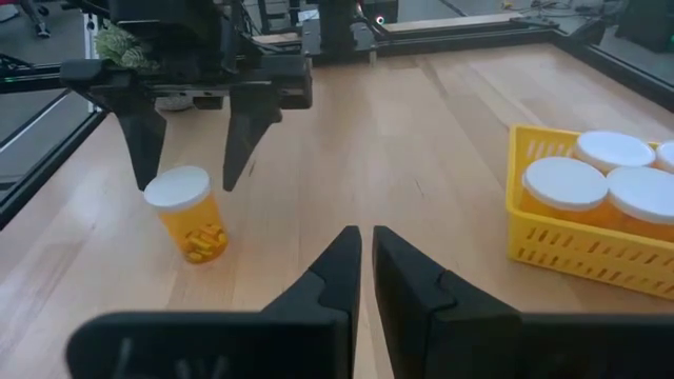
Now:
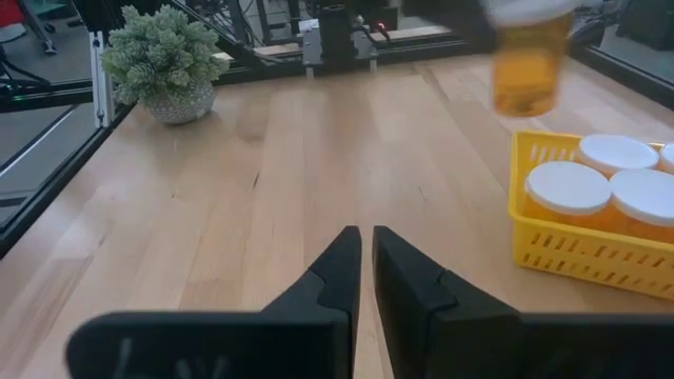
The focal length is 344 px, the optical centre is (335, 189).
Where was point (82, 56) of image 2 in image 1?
[76, 38]
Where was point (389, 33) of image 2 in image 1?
[389, 25]
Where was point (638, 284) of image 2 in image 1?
[630, 281]
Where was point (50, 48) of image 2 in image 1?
[43, 31]
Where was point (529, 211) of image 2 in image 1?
[525, 205]
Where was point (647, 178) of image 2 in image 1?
[644, 175]
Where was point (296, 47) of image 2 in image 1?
[295, 37]
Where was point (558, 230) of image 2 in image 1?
[554, 225]
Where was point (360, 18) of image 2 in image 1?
[360, 10]
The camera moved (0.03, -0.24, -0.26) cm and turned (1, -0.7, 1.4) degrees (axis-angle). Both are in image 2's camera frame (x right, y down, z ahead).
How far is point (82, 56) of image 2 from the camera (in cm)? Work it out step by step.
Same point in image 1: (76, 38)
Lens distortion: small
Corrected for the turn = (76, 38) rotated by (-1, 0.7, -1.4) degrees = (81, 53)
Parallax in y = 53 - 56 = -3 px, too small to triangulate
Depth ~ 315.5 cm
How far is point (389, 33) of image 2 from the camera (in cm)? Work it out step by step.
Same point in image 1: (389, 25)
Lens distortion: small
Corrected for the turn = (389, 25) rotated by (-1, 0.7, -1.4) degrees = (389, 31)
Parallax in y = 31 - 33 = -2 px, too small to triangulate
Depth ~ 66.0 cm
